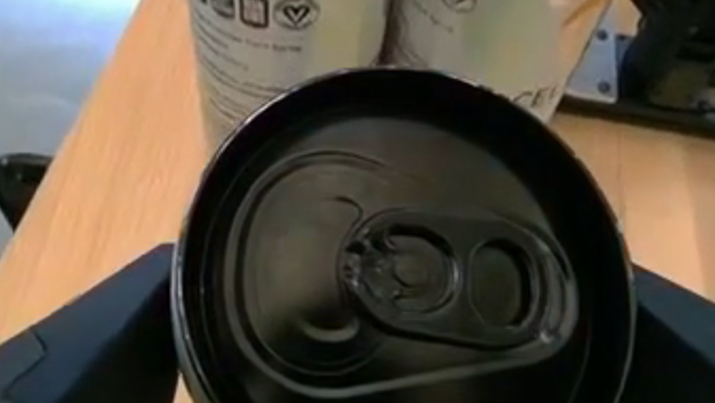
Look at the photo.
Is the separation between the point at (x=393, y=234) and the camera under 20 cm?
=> yes
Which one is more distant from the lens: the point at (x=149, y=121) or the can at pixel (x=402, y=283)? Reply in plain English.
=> I'd go with the point at (x=149, y=121).
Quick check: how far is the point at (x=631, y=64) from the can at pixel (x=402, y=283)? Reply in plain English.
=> The distance is about 46.8 cm.
